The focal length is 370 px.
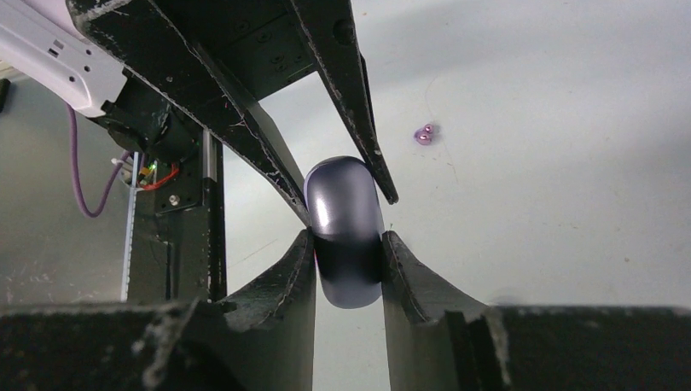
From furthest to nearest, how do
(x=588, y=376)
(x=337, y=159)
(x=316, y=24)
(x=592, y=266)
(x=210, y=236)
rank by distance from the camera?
(x=210, y=236) > (x=592, y=266) > (x=337, y=159) > (x=316, y=24) > (x=588, y=376)

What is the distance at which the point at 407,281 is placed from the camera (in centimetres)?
9.1

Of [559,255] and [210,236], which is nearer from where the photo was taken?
[559,255]

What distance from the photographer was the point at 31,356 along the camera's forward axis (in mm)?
32

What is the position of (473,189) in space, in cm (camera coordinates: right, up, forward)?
(15.5, 0.7, 44.1)

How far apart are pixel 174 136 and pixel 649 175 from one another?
589mm

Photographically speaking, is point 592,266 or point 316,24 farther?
point 592,266

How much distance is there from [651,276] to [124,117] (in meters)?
0.60

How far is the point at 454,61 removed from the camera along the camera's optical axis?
1.685 feet

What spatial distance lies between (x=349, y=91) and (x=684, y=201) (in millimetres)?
443

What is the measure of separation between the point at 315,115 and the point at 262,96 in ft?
1.13

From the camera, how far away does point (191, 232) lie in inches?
19.75

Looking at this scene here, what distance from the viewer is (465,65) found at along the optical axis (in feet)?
1.66

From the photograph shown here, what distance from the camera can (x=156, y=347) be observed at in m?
0.03

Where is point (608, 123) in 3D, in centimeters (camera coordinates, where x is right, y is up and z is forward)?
(31.9, 8.7, 43.3)

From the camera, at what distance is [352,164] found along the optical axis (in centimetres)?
13.8

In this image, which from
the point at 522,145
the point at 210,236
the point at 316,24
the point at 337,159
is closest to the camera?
the point at 316,24

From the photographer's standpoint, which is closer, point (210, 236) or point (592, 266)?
point (592, 266)

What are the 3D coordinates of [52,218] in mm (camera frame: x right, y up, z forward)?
(-451, -35, 569)

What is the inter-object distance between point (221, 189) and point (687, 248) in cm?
55.8

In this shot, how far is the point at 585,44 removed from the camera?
0.48m

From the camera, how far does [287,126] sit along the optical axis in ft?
1.75

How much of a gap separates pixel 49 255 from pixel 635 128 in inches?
31.73
